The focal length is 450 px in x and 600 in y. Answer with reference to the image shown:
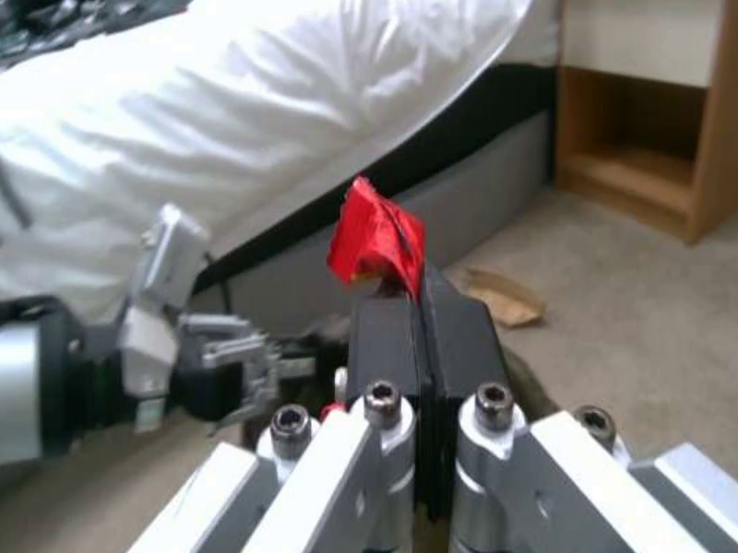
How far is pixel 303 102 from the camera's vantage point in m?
0.835

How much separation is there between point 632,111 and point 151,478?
1453mm

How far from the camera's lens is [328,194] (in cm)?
99.5

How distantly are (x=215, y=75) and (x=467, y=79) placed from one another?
525 millimetres

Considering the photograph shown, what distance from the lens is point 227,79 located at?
76.7 centimetres

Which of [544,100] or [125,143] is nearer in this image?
[125,143]

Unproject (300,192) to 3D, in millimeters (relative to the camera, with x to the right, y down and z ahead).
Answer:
(-143, -131, 938)

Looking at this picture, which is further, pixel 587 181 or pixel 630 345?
pixel 587 181

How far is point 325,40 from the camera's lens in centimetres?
83.4

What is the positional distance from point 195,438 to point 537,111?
1.034m

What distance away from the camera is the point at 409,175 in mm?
1073

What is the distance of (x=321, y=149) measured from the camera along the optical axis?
89.5 cm

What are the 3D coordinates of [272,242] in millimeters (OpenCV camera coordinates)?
(-208, -55, 974)

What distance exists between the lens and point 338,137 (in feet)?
2.965

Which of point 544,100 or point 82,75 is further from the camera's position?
point 544,100

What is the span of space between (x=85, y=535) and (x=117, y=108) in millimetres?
532

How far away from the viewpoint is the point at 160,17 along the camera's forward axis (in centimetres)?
78.4

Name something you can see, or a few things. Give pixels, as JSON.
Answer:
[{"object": "red wrapper", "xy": [378, 241]}]
